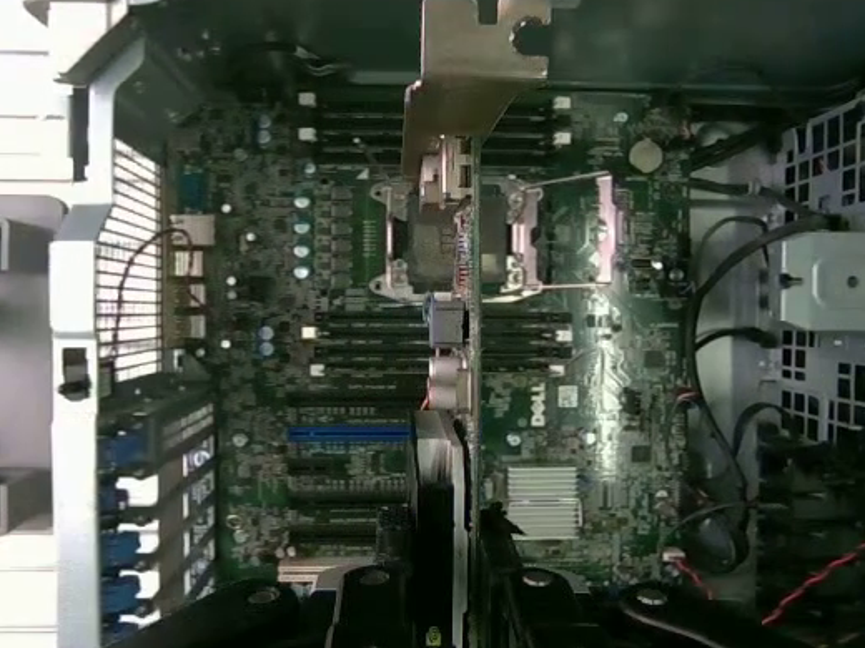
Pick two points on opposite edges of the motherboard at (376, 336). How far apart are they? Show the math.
Real size ≈ 30.0 cm
Opposite edges: (175, 336), (679, 336)
Size in the image = 679 − 175 = 504 px
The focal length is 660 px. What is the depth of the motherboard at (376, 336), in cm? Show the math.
Depth = focal length × real size ÷ size in the image = 660 × 30.0 ÷ 504 = 39.3 cm
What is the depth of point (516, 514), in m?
0.394
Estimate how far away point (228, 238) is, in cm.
38.9
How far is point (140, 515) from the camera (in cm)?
28.5
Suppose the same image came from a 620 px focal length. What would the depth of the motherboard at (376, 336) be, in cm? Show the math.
Depth = focal length × real size ÷ size in the image = 620 × 30.0 ÷ 504 = 36.9 cm
